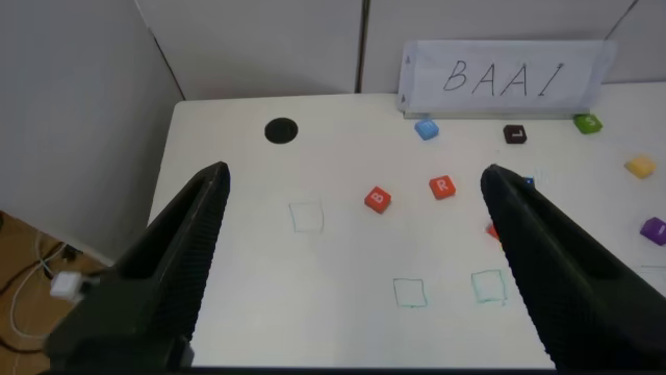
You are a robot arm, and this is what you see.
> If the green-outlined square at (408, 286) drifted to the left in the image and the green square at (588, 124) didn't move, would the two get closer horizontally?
no
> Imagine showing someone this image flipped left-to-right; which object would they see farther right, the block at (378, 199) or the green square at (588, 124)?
the block
